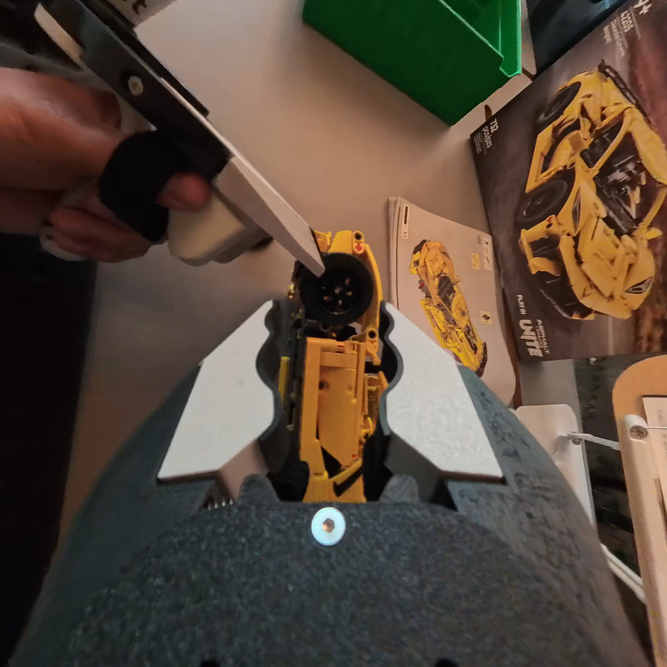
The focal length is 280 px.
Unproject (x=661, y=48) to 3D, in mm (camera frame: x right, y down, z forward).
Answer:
(335, -292, 286)

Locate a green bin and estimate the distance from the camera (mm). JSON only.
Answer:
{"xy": [415, 54], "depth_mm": 364}

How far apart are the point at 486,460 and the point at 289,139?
0.366m

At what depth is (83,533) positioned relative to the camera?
52 mm

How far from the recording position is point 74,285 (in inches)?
7.82

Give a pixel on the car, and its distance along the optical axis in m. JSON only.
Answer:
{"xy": [335, 397], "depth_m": 0.161}

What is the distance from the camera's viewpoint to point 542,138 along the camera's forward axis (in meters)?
0.379

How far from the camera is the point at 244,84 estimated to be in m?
0.303

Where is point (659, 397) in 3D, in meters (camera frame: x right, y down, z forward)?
(0.325, 0.064, 0.279)

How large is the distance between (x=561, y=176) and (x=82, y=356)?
55.0cm

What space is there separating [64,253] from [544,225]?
508 millimetres

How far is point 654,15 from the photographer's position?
28.9 cm

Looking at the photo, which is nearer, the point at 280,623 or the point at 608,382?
the point at 280,623

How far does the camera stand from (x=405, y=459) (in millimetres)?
68

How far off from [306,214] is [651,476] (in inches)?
16.71

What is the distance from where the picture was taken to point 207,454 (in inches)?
2.58

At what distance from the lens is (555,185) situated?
37.0 cm

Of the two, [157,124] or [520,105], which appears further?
[520,105]

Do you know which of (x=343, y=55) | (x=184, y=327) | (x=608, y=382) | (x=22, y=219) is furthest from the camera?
(x=608, y=382)

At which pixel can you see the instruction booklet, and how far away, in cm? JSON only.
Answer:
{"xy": [444, 285], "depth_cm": 38.0}

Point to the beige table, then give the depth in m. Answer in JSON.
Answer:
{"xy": [343, 144], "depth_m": 0.350}
